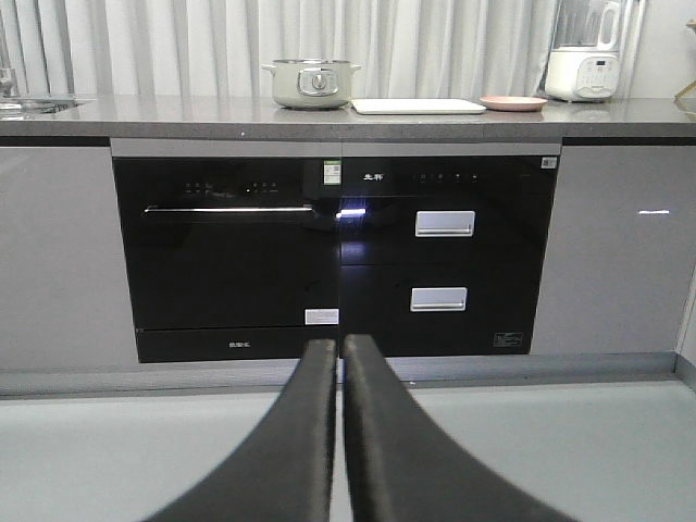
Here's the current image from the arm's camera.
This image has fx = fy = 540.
Distance (the surface at <257, 280>, the round pink plate at <513, 103>): 0.91 m
the pale green pot at <312, 84> depth estimate: 1.55 m
the round pink plate at <513, 103> depth estimate: 1.60 m
the cream-white tray at <419, 106> depth value: 1.66 m
the surface at <160, 429> depth from viewpoint: 1.49 m
proximity winner the surface at <197, 476> vs the surface at <360, 107>: The surface at <197, 476>
viewer distance to the surface at <257, 280>: 1.53 m
